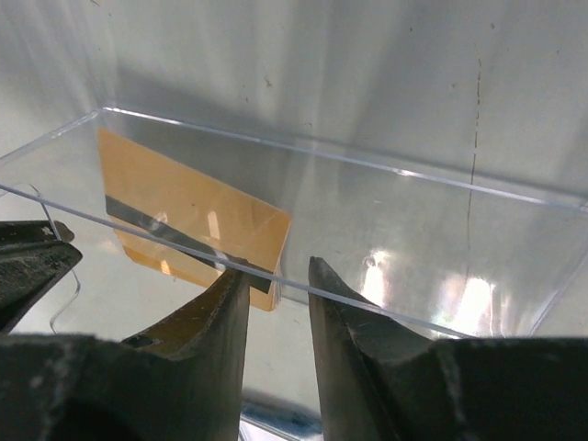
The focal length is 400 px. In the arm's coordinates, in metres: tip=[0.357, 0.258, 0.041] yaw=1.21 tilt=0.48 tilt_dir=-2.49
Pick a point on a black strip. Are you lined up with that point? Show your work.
Black strip: pixel (120, 210)
Where the gripper would land: (293, 245)
Gap right in the picture ~ -0.078 m
Gap up in the picture ~ 0.004 m
Picture right, in the arm's axes = (cos(yaw), sin(yaw)) = (cos(1.21), sin(1.21)) = (0.353, 0.936)
Picture up, in the arm's axes = (-sin(yaw), cos(yaw)) = (-0.936, 0.353)
Move = gap right * picture right + gap up * picture up = -0.078 * (0.353, 0.936) + 0.004 * (-0.936, 0.353) = (-0.031, -0.072) m
Target = tip + move = (0.357, 0.258) + (-0.031, -0.072) = (0.326, 0.186) m
Distance to move = sqrt((-0.031)**2 + (-0.072)**2) = 0.078 m
Lined up (within 0.02 m)? 0.078 >= 0.02, so no
